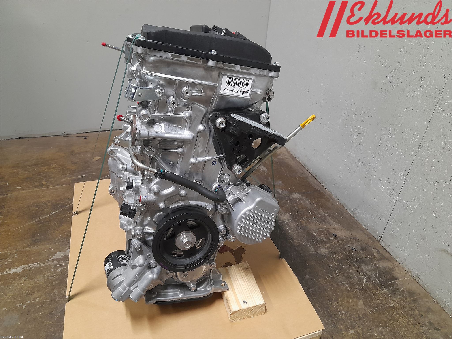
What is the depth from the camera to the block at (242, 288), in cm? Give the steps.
Opposite edges: (234, 264), (248, 318)
True size parallel to the image plane ≈ 14.6 cm
Apparent size = √((248 - 234)² + (318 - 264)²) = 56 px
Focal length ≈ 330 px
Distance from the camera = focal length × true size / apparent size = 330 × 14.6 / 56 = 86.0 cm
